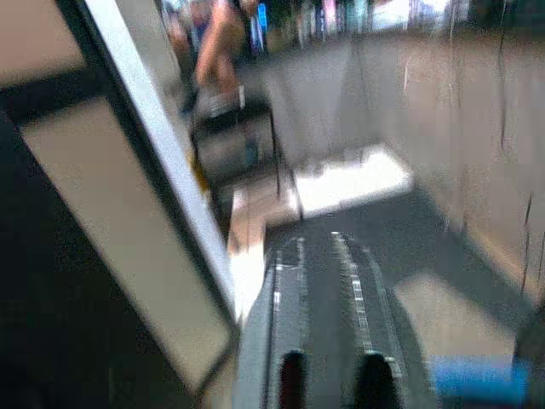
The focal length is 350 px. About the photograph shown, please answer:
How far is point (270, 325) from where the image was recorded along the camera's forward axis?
74 mm

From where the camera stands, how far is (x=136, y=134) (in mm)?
906

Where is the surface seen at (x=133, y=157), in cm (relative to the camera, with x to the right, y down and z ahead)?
(-36.5, -12.0, 88.7)

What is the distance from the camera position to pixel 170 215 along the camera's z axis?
3.216ft

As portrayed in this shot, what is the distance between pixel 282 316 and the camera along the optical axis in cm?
7.5

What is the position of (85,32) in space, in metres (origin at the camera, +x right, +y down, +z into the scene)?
(-0.444, -0.399, 0.805)

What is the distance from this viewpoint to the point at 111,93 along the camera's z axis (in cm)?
85.1

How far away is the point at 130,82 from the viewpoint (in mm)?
896

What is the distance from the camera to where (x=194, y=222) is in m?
1.074

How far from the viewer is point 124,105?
87.7 centimetres

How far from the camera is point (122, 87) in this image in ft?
2.840
